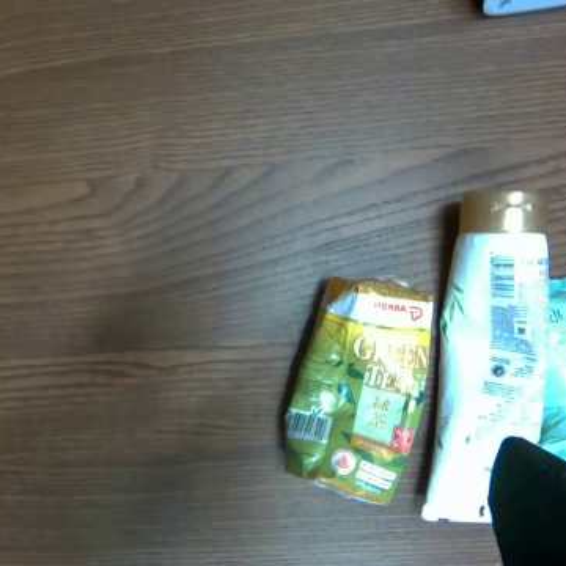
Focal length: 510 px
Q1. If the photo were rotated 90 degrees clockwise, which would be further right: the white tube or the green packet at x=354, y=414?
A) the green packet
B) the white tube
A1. B

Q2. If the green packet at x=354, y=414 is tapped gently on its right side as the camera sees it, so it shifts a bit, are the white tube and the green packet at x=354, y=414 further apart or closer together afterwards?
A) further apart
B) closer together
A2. A

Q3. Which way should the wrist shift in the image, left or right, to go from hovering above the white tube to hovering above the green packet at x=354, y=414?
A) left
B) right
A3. A

